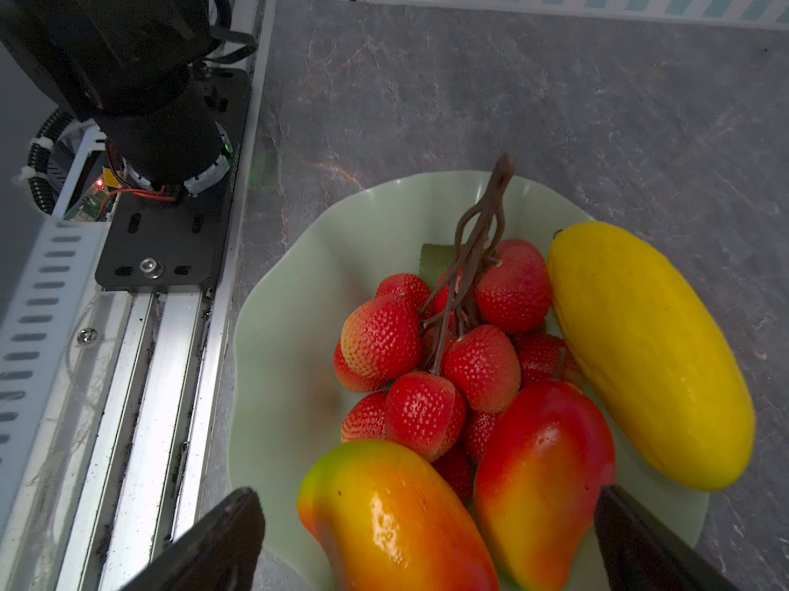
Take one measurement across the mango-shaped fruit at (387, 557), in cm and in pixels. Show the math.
Actual size ≈ 4.9 cm
Edges: (336, 583), (470, 517)
Apparent size = √((470 - 336)² + (583 - 517)²) = 149 px
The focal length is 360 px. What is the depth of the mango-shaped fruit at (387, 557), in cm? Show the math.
Distance from the camera = focal length · actual size / apparent size = 360 · 4.9 / 149 = 11.8 cm
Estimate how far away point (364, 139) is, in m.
0.311
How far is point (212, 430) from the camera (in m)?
0.210
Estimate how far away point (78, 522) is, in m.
0.186
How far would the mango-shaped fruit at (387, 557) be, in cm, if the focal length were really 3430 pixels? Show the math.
Distance from the camera = focal length · actual size / apparent size = 3430 · 4.9 / 149 = 112.8 cm
